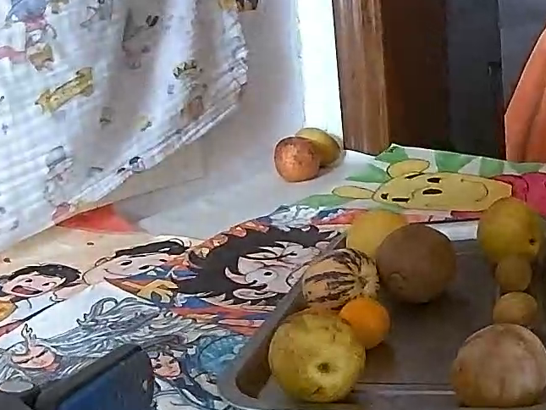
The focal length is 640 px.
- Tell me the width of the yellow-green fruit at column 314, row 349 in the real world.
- 4.9 cm
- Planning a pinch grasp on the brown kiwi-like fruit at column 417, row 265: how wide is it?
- 5.6 cm
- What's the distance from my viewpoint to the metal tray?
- 34.8 cm
